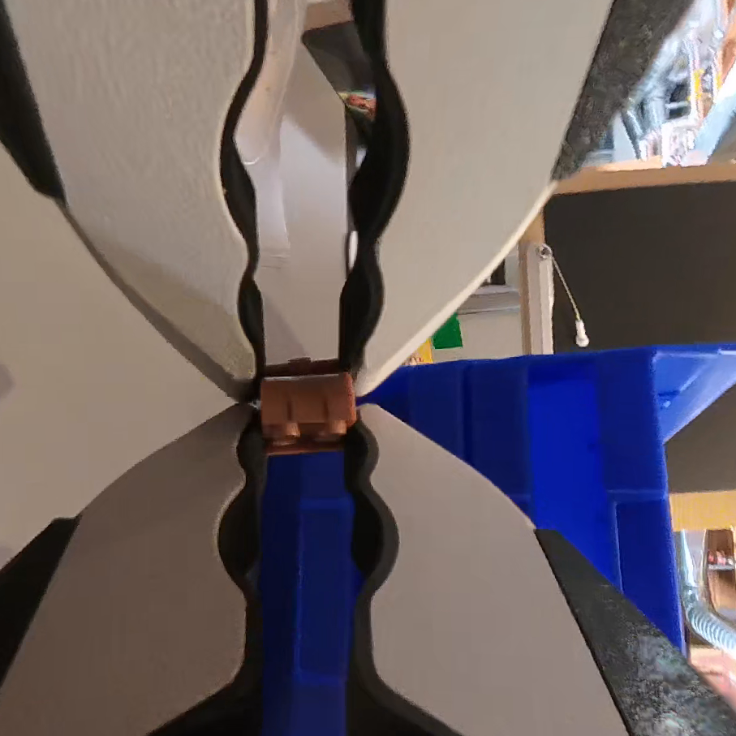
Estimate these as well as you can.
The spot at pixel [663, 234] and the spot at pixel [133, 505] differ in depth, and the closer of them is the spot at pixel [133, 505].
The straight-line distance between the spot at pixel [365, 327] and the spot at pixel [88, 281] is 12.0 cm.
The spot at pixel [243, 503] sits 9.7 cm from the camera.
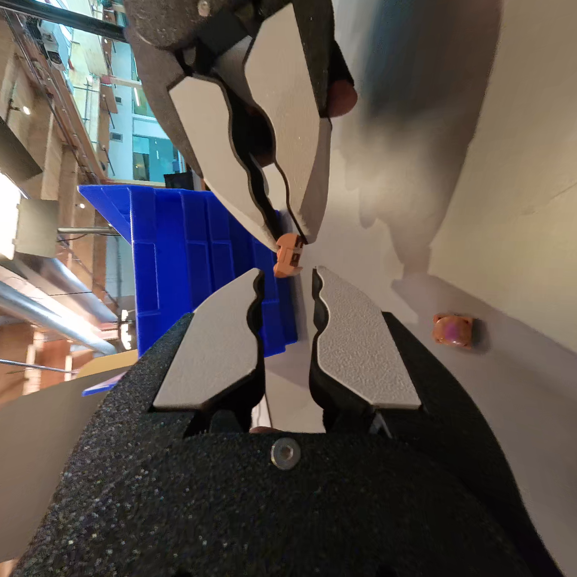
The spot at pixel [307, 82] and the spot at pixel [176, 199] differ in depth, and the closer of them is the spot at pixel [307, 82].
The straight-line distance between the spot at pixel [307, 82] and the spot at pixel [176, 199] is 22.9 cm.
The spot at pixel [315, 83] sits 9.8 cm from the camera.
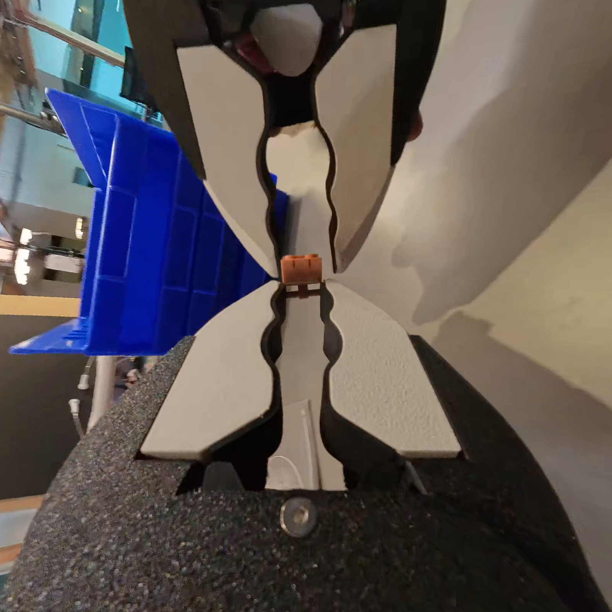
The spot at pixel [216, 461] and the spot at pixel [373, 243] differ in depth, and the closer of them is the spot at pixel [216, 461].
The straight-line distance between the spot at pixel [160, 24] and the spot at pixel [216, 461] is 12.5 cm.
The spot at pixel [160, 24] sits 9.4 cm from the camera.
